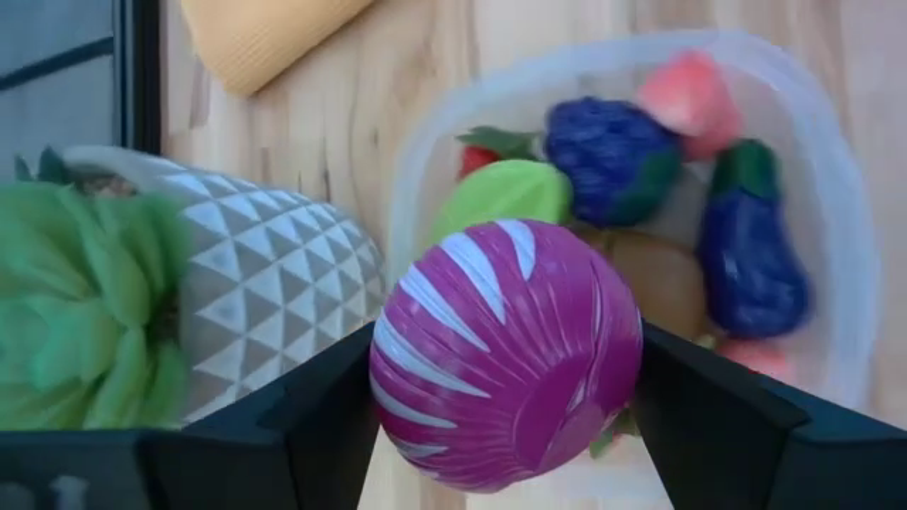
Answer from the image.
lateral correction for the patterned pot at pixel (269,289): left
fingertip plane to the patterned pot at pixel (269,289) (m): 0.058
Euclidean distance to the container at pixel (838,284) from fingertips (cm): 15.8
